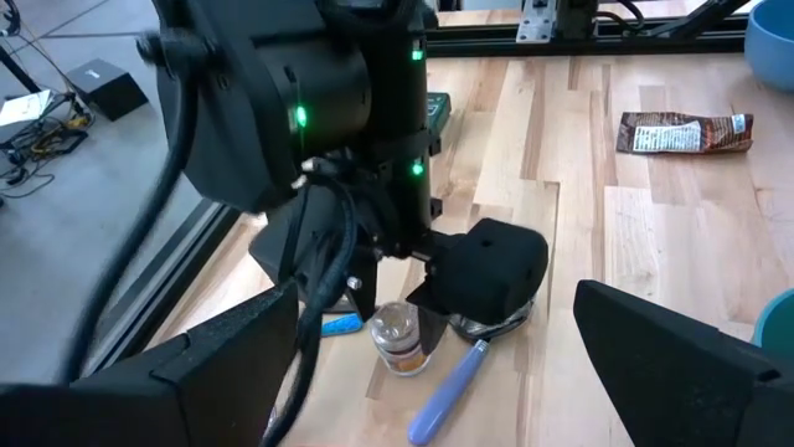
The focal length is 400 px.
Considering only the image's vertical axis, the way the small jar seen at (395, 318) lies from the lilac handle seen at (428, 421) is up.
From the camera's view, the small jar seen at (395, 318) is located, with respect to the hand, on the left.
